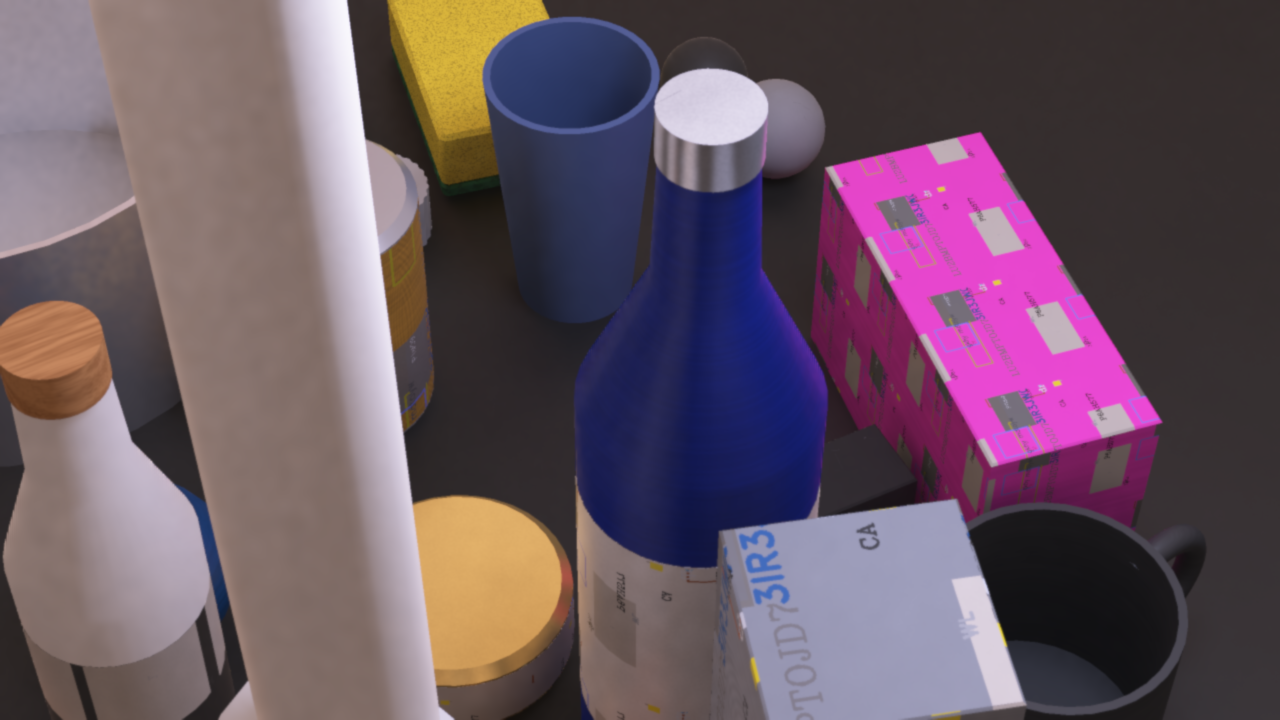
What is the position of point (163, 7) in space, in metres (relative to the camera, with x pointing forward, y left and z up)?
(0.433, 0.086, 0.064)

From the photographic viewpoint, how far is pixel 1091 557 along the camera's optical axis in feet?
2.73

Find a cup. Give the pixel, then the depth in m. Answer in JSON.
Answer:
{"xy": [572, 171], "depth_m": 0.915}

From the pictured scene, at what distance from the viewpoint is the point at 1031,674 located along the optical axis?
2.851 feet

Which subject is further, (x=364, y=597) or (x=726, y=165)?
(x=726, y=165)

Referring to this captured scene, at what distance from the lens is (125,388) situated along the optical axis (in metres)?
0.93

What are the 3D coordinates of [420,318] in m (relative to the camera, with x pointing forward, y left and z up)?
(0.918, 0.084, 0.016)

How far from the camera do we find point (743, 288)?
0.67 meters

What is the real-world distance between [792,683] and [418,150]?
0.49m

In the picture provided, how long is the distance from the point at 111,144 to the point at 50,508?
386 millimetres

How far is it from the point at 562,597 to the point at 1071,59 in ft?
1.32

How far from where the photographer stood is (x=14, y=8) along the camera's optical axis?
1012 mm

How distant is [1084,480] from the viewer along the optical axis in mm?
840

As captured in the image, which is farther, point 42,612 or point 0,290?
point 0,290

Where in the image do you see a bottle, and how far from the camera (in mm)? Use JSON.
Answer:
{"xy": [688, 413], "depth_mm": 681}

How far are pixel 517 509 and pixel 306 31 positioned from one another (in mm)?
449

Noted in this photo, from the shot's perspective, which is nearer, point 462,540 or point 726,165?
point 726,165

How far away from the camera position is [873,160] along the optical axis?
0.92 meters

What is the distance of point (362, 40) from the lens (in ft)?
3.64
